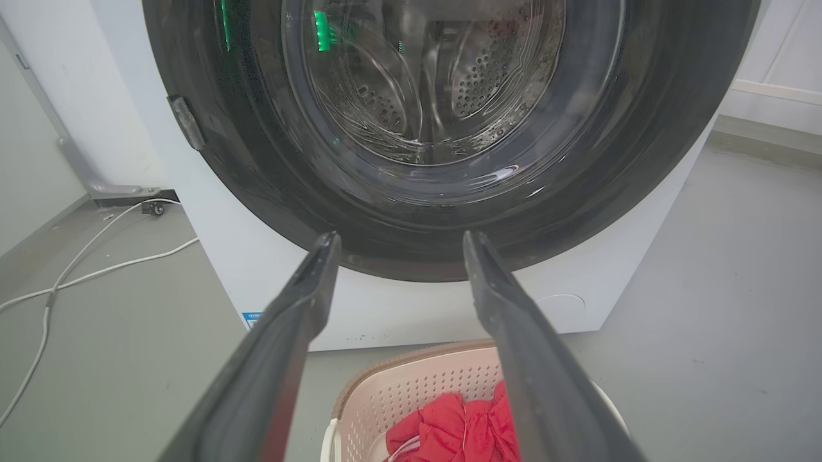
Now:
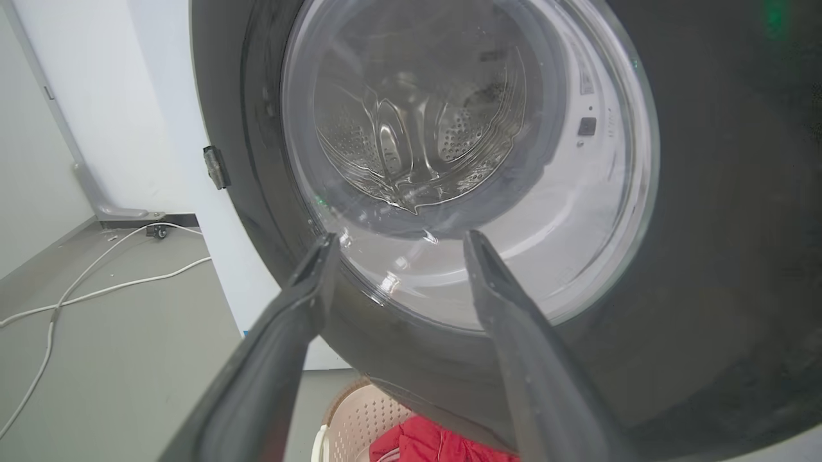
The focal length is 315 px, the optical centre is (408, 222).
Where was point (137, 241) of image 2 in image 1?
[133, 219]
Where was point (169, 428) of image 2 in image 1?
[171, 416]
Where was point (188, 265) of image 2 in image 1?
[187, 243]
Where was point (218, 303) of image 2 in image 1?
[219, 282]
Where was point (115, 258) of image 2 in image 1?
[111, 238]
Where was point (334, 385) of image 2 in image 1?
[345, 372]
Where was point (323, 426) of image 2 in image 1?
[334, 420]
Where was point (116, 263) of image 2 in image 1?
[112, 243]
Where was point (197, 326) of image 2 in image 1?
[198, 307]
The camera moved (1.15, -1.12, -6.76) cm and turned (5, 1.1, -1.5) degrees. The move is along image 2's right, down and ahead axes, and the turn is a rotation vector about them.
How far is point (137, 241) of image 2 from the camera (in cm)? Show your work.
Same point in image 1: (133, 219)
Lens distortion: small
Without the rotation = (133, 219) rotated by (-5, -1.1, 1.5) degrees = (121, 239)
Shift in x = 121 - 137 = -16 px
Pixels from centre = 121 - 408 = -287 px
Depth = (focal length * move right - pixels from centre * move ahead) / shift = (315 * 1.15 - (-287) * (-6.76)) / (-16) = (362.25 - 1940.12) / (-16) = -1577.87 / (-16) = 98.6 cm
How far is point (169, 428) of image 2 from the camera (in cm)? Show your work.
Same point in image 1: (171, 416)
Lens distortion: too large to triangulate
Depth: about 52.2 cm
